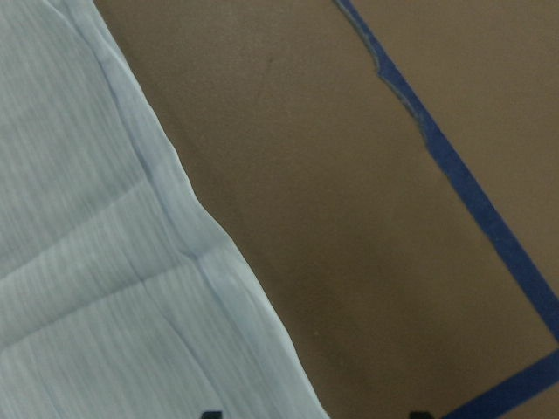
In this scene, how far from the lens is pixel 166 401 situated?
16.8 centimetres

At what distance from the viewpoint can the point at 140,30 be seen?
205 millimetres

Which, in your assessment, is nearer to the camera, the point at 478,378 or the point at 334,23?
the point at 478,378

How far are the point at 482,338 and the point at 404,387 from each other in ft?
0.121

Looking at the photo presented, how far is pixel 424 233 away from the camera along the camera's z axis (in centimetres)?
17.3

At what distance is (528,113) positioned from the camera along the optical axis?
17.8 cm

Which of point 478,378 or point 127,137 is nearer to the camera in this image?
point 478,378

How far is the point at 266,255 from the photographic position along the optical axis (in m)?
0.177

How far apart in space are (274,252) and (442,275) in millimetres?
71

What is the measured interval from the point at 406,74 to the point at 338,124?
40 mm

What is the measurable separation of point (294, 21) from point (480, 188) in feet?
0.385

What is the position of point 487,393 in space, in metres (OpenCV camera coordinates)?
(0.081, 0.073, 0.158)

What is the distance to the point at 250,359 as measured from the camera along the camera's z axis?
169 millimetres

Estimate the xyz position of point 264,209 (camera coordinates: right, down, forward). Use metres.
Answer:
(-0.007, 0.001, 0.181)

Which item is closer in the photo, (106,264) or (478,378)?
(478,378)

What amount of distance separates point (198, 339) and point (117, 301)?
0.040 meters

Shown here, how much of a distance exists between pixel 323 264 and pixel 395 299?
0.033 meters

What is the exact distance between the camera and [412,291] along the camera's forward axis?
0.168 m

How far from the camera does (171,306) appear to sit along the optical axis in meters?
0.175

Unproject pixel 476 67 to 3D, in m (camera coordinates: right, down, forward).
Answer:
(0.090, -0.065, 0.185)

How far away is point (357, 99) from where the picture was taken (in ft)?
0.615
